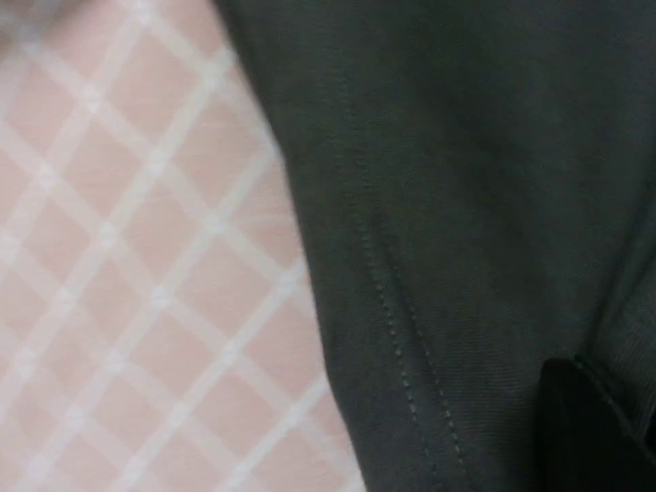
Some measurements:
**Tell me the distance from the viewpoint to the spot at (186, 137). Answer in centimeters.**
26.4

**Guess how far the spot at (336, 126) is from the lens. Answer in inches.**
9.0

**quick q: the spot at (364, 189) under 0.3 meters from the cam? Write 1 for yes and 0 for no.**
1

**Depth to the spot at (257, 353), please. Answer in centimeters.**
27.3

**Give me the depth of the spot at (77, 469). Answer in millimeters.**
324

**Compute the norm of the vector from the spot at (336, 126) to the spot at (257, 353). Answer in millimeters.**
107

